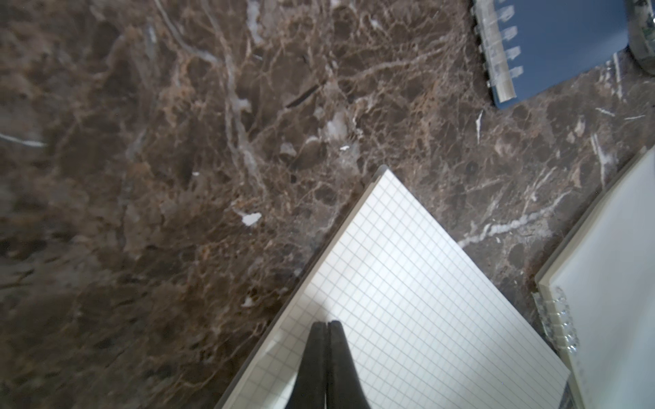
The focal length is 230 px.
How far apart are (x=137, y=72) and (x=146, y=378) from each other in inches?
3.89

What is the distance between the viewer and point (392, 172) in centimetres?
11.4

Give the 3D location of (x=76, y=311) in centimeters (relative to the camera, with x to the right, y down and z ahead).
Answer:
(-8.0, 3.2, 7.3)

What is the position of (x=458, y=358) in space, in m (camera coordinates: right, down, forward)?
(0.075, 0.082, 0.129)

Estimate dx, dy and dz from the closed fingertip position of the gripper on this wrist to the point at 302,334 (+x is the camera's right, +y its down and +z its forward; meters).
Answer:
(-0.010, 0.003, 0.004)

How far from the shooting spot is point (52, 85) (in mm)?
70

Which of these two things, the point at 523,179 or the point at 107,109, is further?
the point at 523,179

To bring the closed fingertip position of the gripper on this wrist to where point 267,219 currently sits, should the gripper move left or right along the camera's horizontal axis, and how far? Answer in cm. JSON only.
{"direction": "left", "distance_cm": 2.4}

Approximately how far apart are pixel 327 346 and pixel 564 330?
180 mm

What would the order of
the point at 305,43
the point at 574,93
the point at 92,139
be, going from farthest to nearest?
the point at 574,93 > the point at 305,43 > the point at 92,139

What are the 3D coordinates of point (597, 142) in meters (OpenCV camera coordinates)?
(0.218, -0.045, 0.184)

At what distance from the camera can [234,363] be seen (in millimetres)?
91

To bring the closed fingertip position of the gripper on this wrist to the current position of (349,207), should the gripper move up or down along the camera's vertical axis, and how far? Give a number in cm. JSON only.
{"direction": "up", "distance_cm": 4.9}

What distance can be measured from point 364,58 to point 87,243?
126 millimetres

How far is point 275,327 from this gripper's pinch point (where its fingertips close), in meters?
0.021

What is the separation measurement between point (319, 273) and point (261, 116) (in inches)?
2.60

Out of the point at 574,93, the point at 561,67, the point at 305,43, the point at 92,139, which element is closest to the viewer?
the point at 92,139

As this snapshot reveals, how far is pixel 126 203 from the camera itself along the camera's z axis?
0.253 feet

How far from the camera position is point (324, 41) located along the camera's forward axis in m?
0.100

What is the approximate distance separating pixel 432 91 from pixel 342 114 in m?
0.055

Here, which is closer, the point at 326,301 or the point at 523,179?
the point at 326,301

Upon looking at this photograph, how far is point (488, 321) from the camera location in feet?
0.451

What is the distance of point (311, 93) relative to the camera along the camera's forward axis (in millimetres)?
98

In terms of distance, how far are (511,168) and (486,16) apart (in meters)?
0.083

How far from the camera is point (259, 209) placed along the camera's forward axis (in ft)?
0.303

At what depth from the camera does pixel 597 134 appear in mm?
183

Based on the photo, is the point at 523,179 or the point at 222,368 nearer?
the point at 222,368
